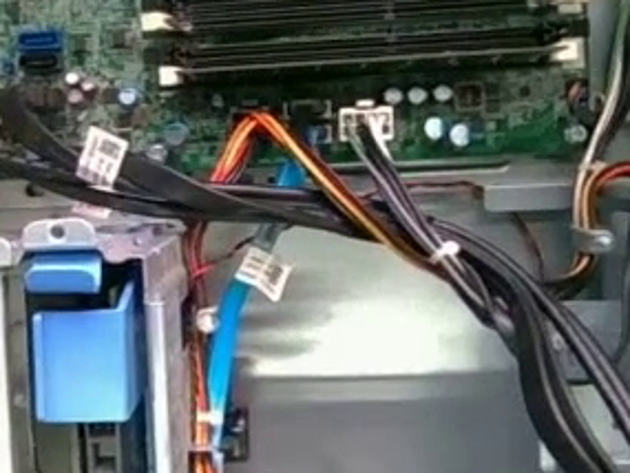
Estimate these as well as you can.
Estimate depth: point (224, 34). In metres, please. 0.327
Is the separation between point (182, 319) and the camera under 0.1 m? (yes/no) No
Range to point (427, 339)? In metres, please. 0.362
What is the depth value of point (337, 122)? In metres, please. 0.328
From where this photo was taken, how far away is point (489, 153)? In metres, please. 0.341
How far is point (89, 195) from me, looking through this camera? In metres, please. 0.278
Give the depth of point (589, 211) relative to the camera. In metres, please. 0.321
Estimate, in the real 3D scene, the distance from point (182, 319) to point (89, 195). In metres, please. 0.052
